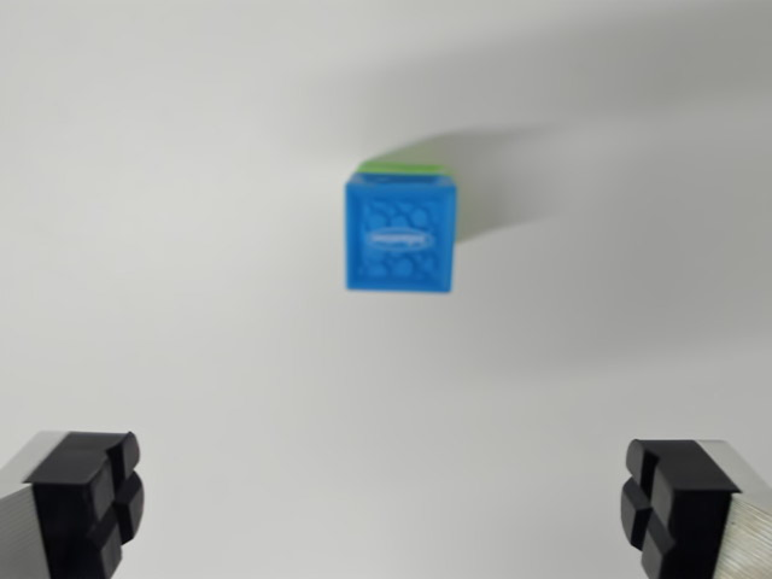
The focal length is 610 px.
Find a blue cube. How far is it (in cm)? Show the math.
Position in the image: (401, 214)
Edge pixels: (347, 229), (454, 232)
Size in the image = sqrt((454 - 347)^2 + (232 - 229)^2) = 107 px
True size ≈ 5.2 cm
Distance = focal length * true size / size in the image = 610 * 5.2 / 107 = 29.6 cm
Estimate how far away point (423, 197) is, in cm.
29.3
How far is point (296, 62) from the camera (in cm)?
37.7
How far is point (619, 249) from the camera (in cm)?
40.6
